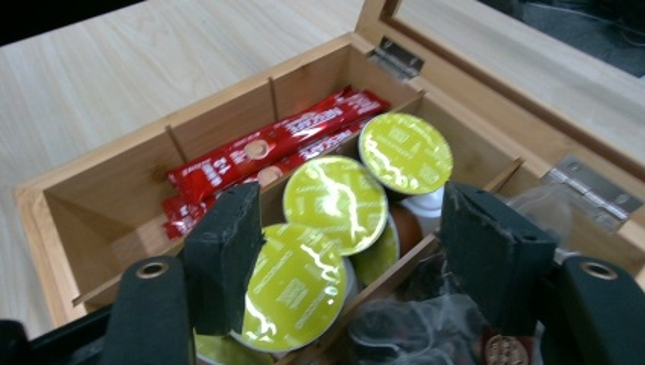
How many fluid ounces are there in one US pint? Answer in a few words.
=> 16 fluid ounces
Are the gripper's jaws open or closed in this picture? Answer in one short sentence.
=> The gripper's jaws are open.
Using depth, how far is the green-lidded pods located at (335, 203) from pixel (189, 187)?
=> 8.9 centimeters
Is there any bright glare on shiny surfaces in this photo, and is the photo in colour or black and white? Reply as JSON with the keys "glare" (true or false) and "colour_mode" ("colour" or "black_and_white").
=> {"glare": true, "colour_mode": "colour"}
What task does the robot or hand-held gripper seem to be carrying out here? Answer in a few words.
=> Picking from or sorting a wooden box
